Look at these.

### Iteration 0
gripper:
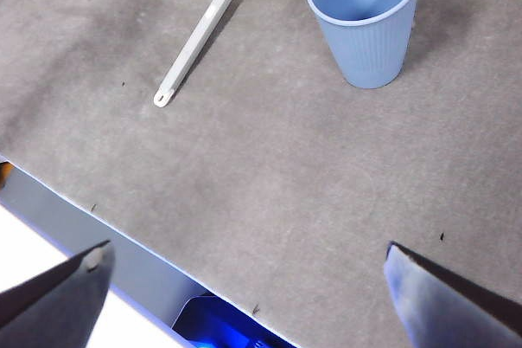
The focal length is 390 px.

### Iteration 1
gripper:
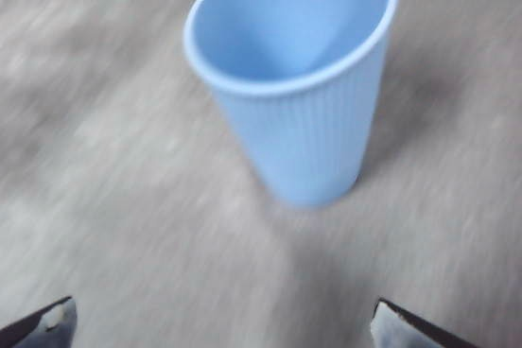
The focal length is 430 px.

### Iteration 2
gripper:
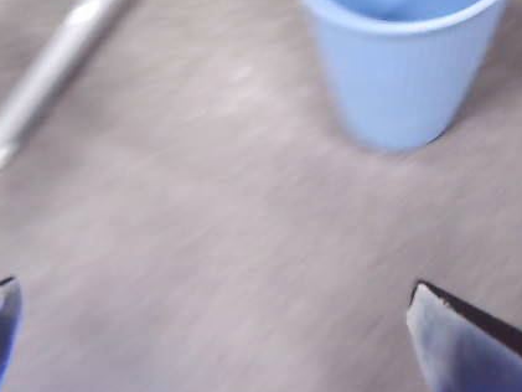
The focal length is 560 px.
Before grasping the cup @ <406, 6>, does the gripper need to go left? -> Nope.
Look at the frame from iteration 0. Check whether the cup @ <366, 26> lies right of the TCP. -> Yep.
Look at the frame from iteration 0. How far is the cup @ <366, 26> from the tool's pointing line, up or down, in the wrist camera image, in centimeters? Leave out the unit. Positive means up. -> +7.1
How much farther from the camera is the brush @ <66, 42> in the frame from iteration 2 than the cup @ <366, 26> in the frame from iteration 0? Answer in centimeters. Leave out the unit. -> 9.9
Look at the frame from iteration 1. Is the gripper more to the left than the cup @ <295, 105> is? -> Yep.
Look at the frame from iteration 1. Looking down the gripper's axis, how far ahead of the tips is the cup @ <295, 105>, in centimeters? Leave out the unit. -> 4.5
